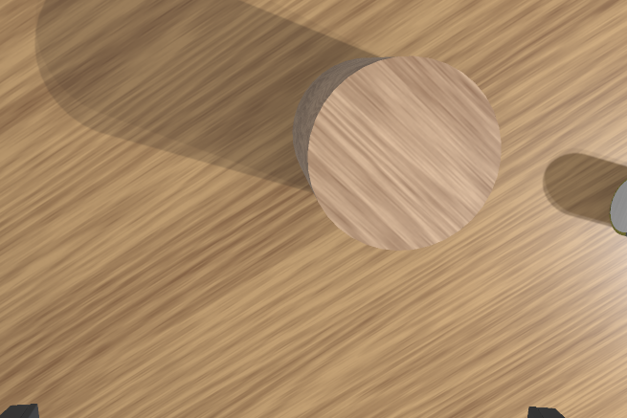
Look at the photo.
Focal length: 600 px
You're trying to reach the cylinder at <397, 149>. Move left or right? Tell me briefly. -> The cylinder at <397, 149> is positioned to the gripper's right.
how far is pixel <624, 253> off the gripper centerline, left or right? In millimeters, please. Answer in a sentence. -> The TCP must translate sideways to align with pixel <624, 253>, by 105 mm right.
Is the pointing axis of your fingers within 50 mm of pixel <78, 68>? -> no
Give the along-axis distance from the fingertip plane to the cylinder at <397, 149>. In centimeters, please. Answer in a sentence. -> Measured along the approach axis, the fingertips are short of the cylinder at <397, 149> by 3.7 cm.
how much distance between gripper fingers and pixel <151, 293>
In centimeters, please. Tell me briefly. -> Pixel <151, 293> lies roughly 8.4 cm from the fingertips.
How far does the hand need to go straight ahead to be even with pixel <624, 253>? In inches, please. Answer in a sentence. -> Pixel <624, 253> lies ahead of the gripper tips, along the gripper axis, by 3.3 in.
